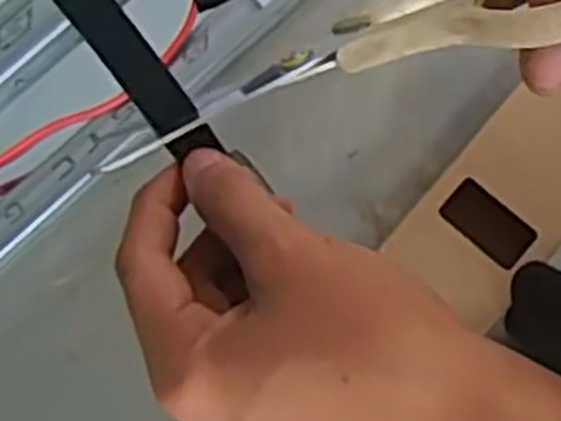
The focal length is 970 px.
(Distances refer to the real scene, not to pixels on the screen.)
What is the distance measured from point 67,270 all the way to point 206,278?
0.154 m

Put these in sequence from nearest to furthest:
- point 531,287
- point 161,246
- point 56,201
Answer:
point 161,246
point 531,287
point 56,201

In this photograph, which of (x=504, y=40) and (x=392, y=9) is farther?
(x=392, y=9)

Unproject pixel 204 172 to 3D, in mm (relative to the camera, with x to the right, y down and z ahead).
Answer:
(-24, -12, 309)

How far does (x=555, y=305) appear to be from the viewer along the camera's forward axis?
374 mm

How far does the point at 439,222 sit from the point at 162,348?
17.3cm

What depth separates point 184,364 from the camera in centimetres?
27.3

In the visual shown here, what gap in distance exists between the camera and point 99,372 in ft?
1.451

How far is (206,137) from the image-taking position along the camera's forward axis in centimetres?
31.4

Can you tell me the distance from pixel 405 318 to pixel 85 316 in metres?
0.227

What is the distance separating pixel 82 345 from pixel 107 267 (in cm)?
3.7

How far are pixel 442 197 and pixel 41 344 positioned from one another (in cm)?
19.1

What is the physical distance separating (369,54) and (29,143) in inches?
7.70

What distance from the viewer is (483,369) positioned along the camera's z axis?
248mm

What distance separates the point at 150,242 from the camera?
0.989 feet

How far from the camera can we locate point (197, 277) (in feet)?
1.018

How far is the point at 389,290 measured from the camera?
26.1 centimetres

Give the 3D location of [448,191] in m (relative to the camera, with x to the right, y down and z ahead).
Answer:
(0.073, -0.008, 0.419)

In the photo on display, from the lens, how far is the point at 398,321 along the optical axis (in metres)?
0.254

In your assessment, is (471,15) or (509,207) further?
(509,207)

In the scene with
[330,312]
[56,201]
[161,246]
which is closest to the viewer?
[330,312]

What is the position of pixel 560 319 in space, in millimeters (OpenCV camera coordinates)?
(108, 42, 371)

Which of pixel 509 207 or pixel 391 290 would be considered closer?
pixel 391 290
